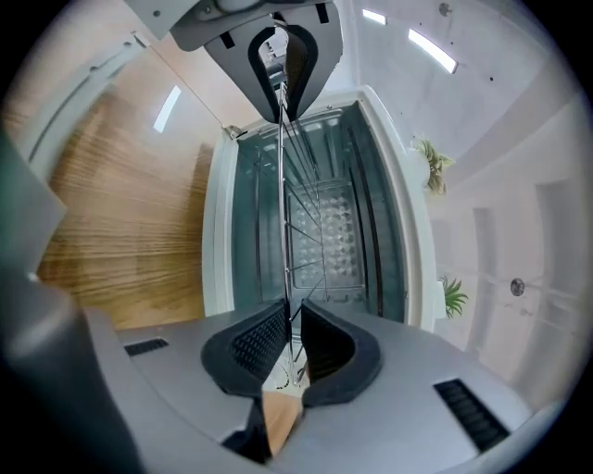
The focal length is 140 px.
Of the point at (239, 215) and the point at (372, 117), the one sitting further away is the point at (239, 215).
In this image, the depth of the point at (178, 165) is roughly 143 millimeters.
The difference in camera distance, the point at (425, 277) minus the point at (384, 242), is -57 millimeters.
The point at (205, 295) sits 140 millimeters from the camera.
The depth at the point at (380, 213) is 160 millimeters.
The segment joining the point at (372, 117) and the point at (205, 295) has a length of 301 millimeters.
